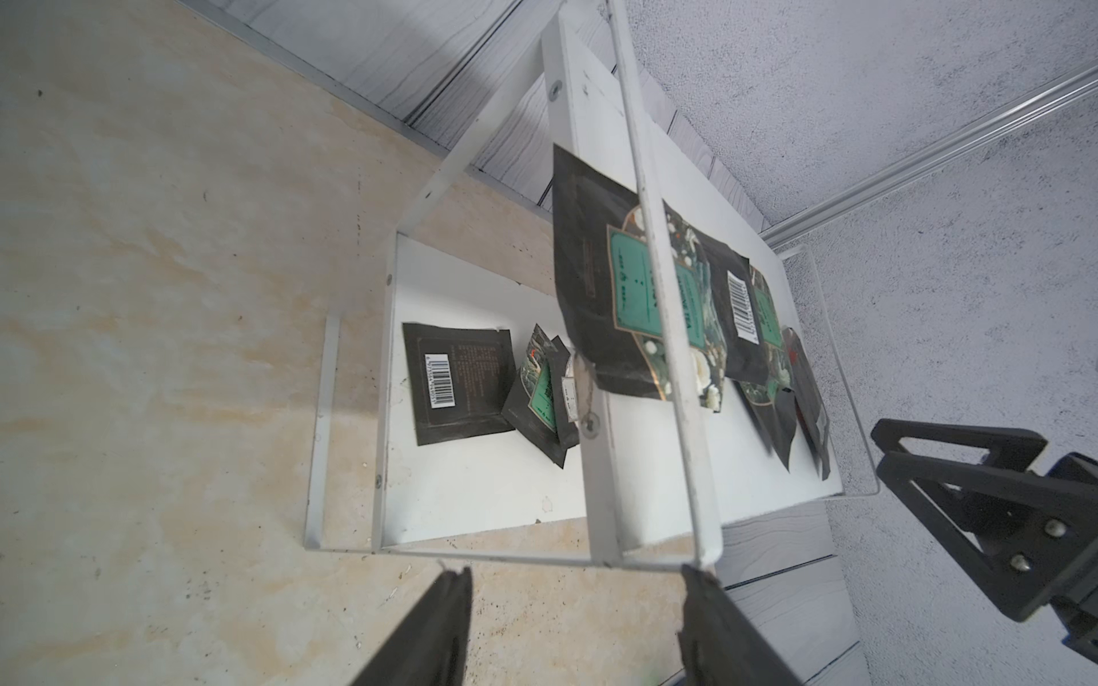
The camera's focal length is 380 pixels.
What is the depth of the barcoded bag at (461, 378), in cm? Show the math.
Actual span ≈ 7.5 cm
Edges: (456, 328), (469, 437)
Apparent span = √((469 - 456)² + (437 - 328)²) = 110 px
Distance from the camera = focal length · actual span / apparent span = 380 · 7.5 / 110 = 25.9 cm
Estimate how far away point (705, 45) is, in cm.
47.3
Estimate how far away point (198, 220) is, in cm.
32.7
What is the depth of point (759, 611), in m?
0.756
